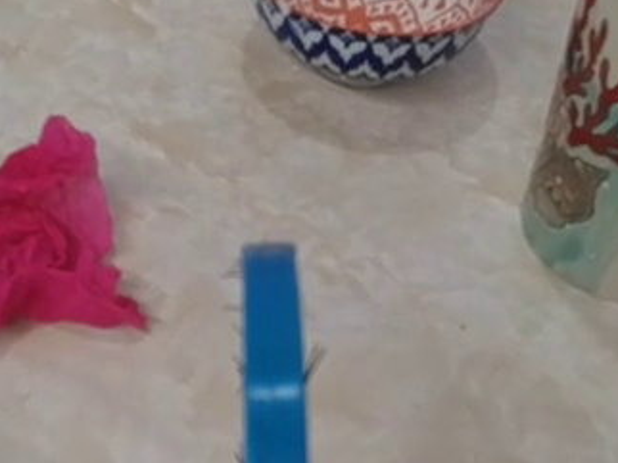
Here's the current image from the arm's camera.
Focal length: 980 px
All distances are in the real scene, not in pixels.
Question: Please estimate how far the point at [66, 194] lies from the point at [396, 415]. Answer in a sentence.
Answer: The straight-line distance between the point at [66, 194] and the point at [396, 415] is 14.2 cm.

Question: Can you see whether the point at [515, 310] or the point at [35, 0] is farther from the camera? Answer in a sentence.
Answer: Ranking the point at [515, 310] and the point at [35, 0] by depth, the farther comes out as the point at [35, 0].

Question: Who's closer to the camera, the point at [66, 194] or the point at [494, 202]? Answer in a sentence.
Answer: Between the point at [66, 194] and the point at [494, 202], the one that comes first in depth is the point at [66, 194].

